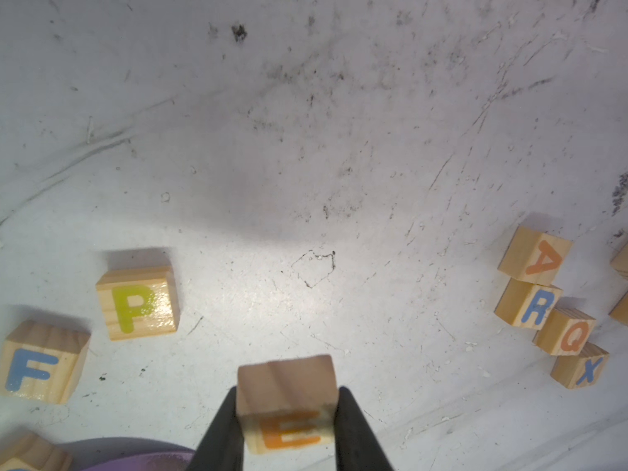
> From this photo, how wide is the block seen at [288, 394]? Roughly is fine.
I'd put it at 3 cm.
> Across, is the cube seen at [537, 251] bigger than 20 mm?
Yes
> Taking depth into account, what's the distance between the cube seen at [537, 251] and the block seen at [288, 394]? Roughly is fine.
~18 cm
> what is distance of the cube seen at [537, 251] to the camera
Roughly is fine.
It's roughly 17 cm from the lens.
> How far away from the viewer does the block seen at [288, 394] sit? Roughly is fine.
Roughly 8 cm from the viewpoint.
